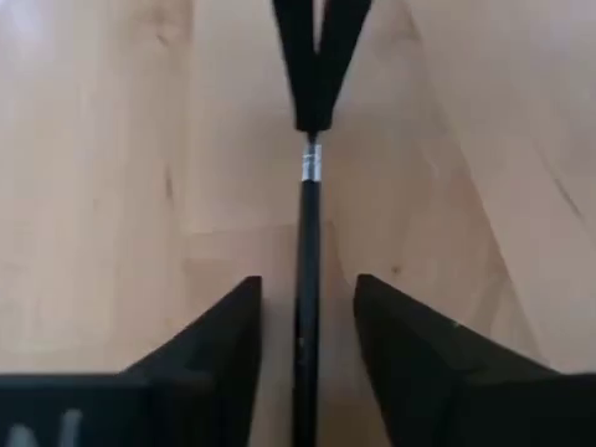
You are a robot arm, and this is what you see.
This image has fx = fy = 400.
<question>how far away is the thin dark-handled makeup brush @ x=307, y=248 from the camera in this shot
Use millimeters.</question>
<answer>102 mm.</answer>
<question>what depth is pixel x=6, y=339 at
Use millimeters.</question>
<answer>98 mm.</answer>
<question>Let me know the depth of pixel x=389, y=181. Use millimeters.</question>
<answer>119 mm.</answer>
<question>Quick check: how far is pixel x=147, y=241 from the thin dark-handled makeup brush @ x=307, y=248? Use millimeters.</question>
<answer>45 mm.</answer>
